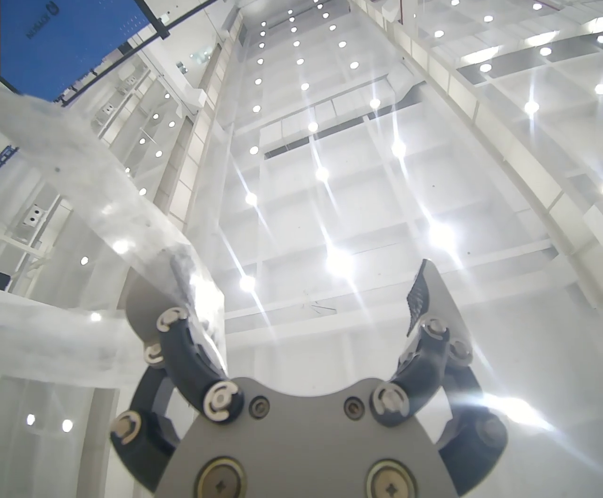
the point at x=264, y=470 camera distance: 4.9 cm
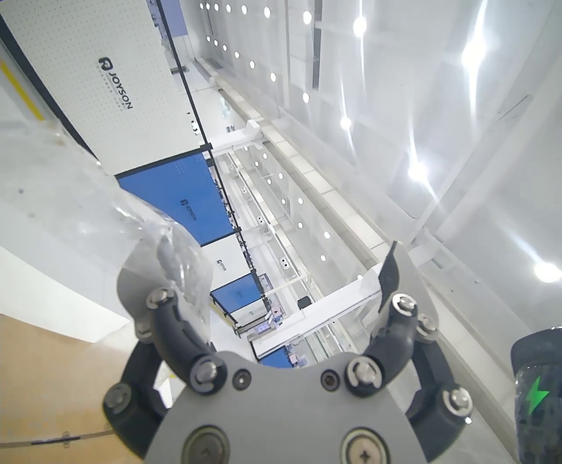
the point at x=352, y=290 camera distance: 539.1 cm
